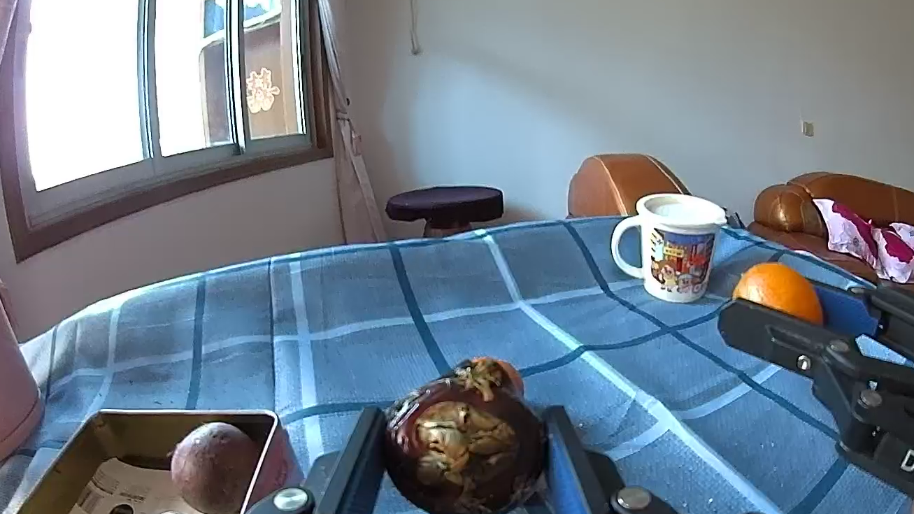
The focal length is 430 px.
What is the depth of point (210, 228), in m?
1.360
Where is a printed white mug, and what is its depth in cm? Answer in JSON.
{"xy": [678, 226], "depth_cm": 36.8}
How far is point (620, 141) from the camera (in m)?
2.207
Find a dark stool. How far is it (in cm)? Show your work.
Pixel: (449, 210)
Edge pixels: (386, 211), (503, 211)
Span in pixels = 503 - 386 = 117 px
Physical span ≈ 57.9 cm
Depth = focal length × physical span / span in pixels = 430 × 57.9 / 117 = 212.8 cm
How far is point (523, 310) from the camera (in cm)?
40.1
